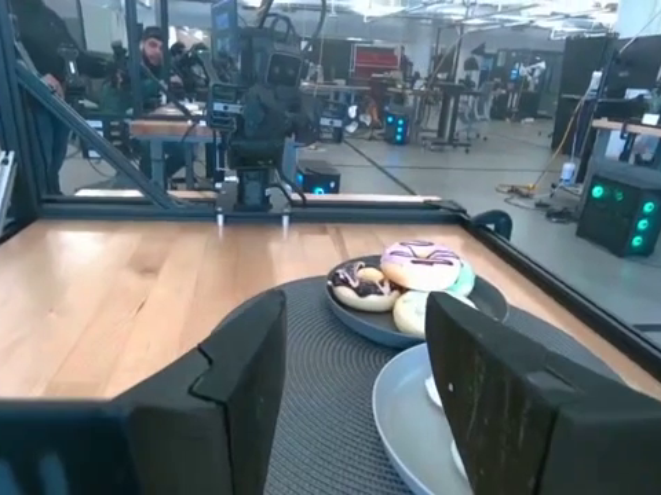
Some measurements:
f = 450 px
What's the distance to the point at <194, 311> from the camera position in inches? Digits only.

18.3

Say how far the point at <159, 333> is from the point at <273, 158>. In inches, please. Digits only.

13.7

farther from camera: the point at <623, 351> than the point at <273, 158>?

No

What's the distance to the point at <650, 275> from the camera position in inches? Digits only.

112.4

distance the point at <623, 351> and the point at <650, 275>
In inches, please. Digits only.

116.2

